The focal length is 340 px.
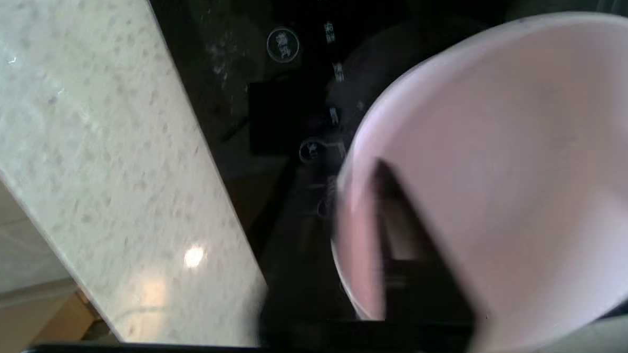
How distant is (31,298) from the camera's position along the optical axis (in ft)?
4.003

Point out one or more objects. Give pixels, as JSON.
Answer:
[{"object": "pale pink plate", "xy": [507, 165]}]

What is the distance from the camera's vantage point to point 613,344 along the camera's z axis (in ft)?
0.678

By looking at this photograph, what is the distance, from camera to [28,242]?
3.867ft

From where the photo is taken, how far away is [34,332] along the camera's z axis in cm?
108.1

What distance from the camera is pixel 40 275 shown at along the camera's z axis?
4.059 ft

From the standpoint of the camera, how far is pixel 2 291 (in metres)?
1.237
